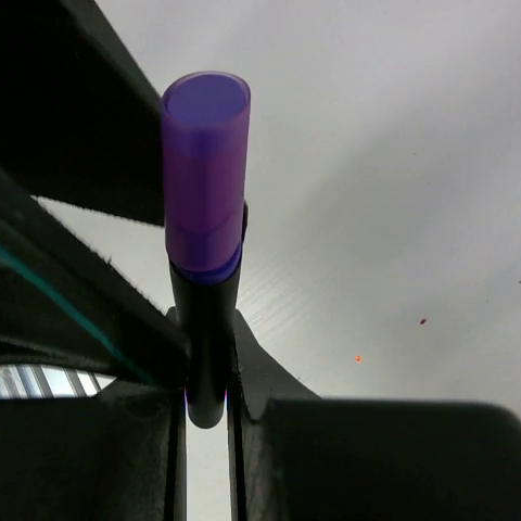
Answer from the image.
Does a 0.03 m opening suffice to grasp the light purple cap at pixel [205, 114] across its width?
yes
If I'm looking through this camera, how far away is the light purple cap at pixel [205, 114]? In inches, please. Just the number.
2.6
